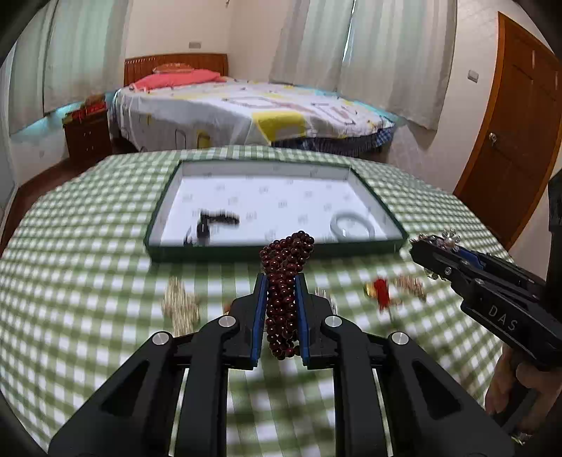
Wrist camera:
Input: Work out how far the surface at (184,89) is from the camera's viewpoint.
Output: 45.1 in.
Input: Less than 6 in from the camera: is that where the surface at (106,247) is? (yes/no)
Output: No.
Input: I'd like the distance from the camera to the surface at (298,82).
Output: 66.9 in.
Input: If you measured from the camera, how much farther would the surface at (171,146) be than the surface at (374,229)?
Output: 20.3 in.
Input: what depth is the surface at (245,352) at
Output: 2.6 in.
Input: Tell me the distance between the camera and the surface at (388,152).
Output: 62.4 in.
